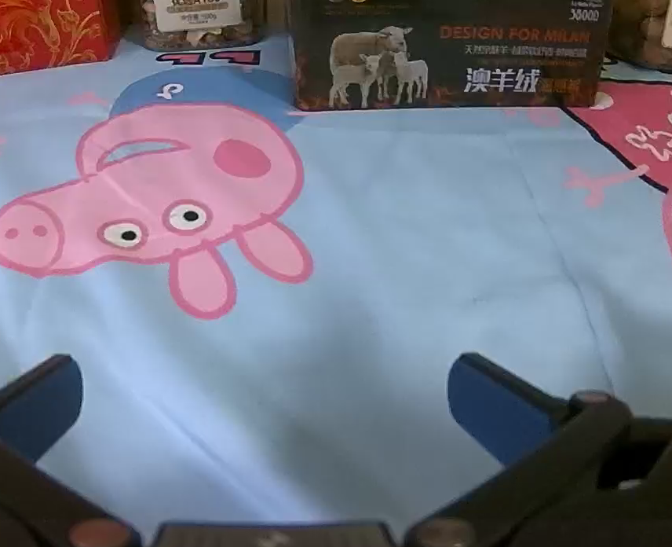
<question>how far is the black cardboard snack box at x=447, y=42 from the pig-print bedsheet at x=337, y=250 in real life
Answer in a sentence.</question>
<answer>A straight line from the pig-print bedsheet at x=337, y=250 to the black cardboard snack box at x=447, y=42 would be 0.149 m long.</answer>
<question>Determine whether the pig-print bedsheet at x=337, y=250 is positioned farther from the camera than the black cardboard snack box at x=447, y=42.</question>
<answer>Nope</answer>
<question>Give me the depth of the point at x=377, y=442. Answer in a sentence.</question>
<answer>The point at x=377, y=442 is at a depth of 0.191 m.</answer>
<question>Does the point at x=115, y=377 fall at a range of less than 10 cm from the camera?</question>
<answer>Nope</answer>
